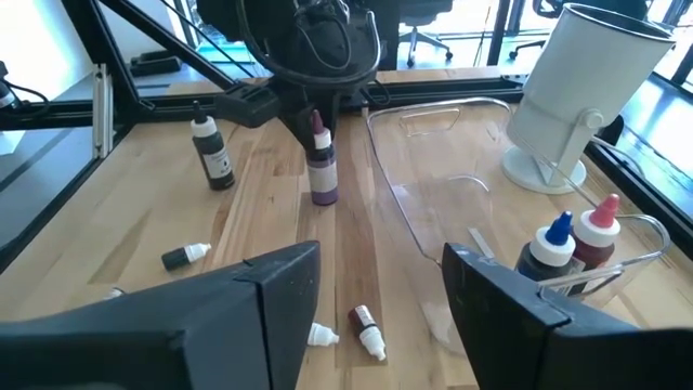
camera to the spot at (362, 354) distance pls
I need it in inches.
About 12in from the camera.
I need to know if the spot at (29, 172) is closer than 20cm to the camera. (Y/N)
N
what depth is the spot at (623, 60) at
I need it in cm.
Maybe 33cm.
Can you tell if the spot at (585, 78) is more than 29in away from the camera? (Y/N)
N
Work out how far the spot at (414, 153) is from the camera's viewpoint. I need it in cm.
Close to 53cm.
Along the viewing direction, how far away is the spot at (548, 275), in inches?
I'd estimate 10in.
